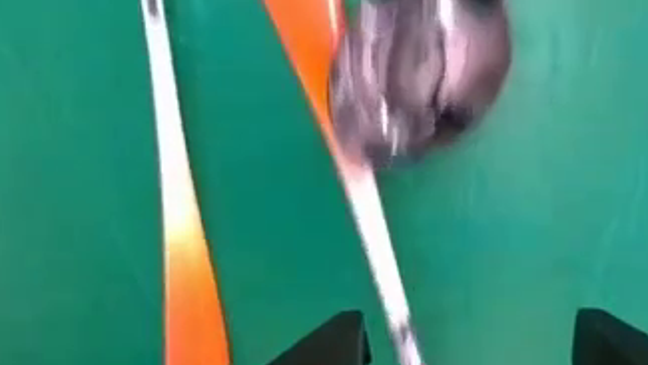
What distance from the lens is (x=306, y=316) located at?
0.559ft

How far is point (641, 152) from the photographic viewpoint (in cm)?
16.2

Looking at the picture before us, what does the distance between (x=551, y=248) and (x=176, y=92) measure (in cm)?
10.4

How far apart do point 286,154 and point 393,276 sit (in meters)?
0.042

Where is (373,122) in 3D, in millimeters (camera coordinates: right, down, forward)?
(13, -14, 161)

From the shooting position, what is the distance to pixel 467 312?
16.9cm

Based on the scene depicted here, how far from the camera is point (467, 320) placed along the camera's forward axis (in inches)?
6.68

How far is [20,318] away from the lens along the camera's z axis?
176mm

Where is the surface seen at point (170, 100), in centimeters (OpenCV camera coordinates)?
(-3.7, -2.0, 16.8)

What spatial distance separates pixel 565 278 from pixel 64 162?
133 mm

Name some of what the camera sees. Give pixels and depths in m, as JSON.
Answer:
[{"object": "dark grey spoon", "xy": [423, 58], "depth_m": 0.156}, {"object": "orange-handled spoon", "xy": [375, 258], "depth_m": 0.168}]

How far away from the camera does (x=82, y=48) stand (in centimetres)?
16.8

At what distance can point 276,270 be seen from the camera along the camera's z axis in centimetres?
17.0

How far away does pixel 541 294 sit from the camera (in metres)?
0.168

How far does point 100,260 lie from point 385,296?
74mm
